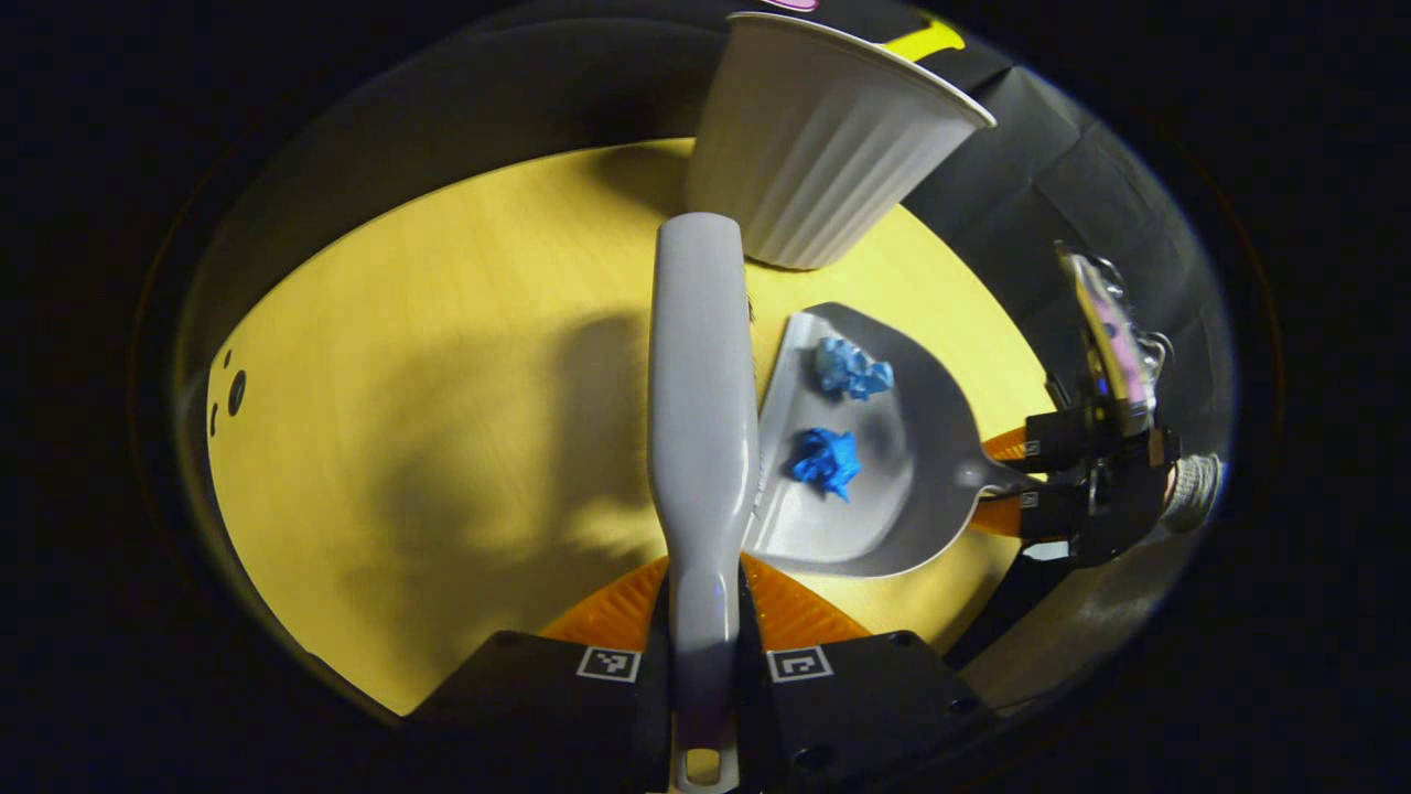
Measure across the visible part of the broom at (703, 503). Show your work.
Actual span ~ 3.0 cm
Endpoints: (656, 503), (750, 503)
Span in pixels = 750 - 656 = 94 px
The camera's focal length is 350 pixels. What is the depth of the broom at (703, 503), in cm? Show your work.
Depth = focal length * actual span / span in pixels = 350 * 3.0 / 94 = 11.2 cm
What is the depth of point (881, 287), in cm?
34.2
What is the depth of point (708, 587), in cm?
9.6
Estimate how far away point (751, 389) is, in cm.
12.0
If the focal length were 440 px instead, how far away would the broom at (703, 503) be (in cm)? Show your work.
Depth = focal length * actual span / span in pixels = 440 * 3.0 / 94 = 14.0 cm
